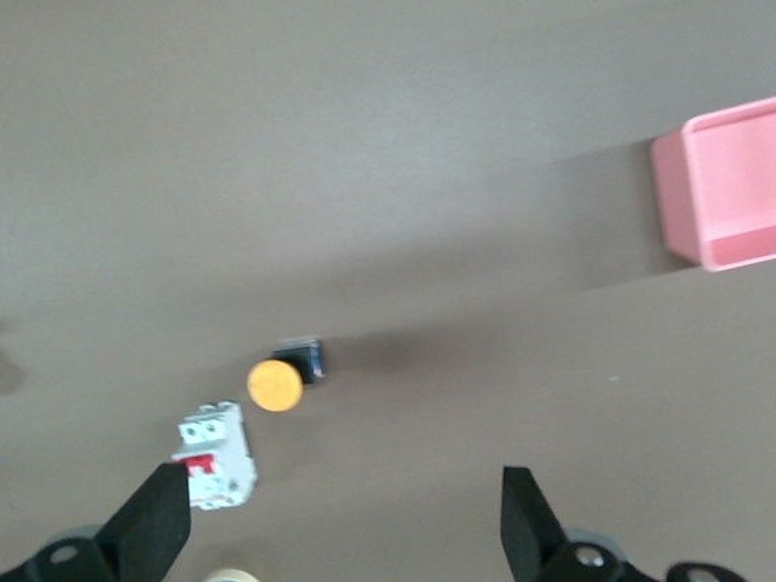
Input: Along the gripper's axis, how far is the yellow button at pixel <274, 380> ahead of the jaws?
A) 33.6 cm
B) 22.0 cm
C) 51.1 cm
Output: B
Input: Along the gripper's axis, how far is the pink tray at pixel <738, 174> ahead of the jaws?
A) 15.4 cm
B) 27.8 cm
Output: B
Input: Tell me the sideways distance I'd have to cover to line up with the pink tray at pixel <738, 174>.
A) 29.9 cm left
B) 29.9 cm right
Output: B
Input: Align with the yellow button at pixel <274, 380>: left or right?
A) left
B) right
Output: A
Input: In the tool frame, what's the up-or-down component of the offset to the pink tray at pixel <738, 174> from the tool axis?
A) 12.0 cm down
B) 12.0 cm up
Output: B
